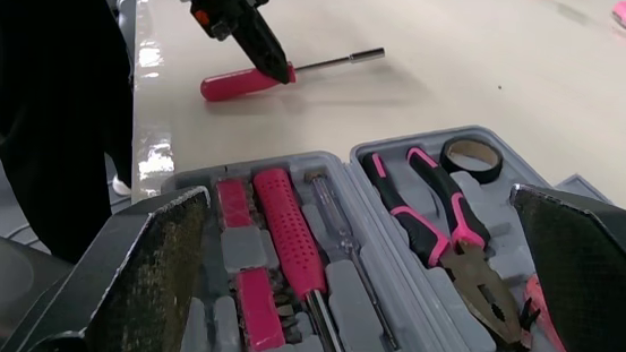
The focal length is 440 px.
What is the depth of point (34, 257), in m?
0.342
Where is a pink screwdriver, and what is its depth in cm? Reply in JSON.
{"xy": [231, 85], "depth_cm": 39.8}
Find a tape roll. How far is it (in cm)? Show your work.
Location: (465, 149)
Edges: (442, 147), (501, 168)
Span in the image = √((501 − 442)² + (168 − 147)²) = 63 px
True span ≈ 4.3 cm
Distance from the camera = focal length × true span ÷ span in the image = 440 × 4.3 ÷ 63 = 30.0 cm
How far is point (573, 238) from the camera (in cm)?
7.7
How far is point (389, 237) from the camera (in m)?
0.256
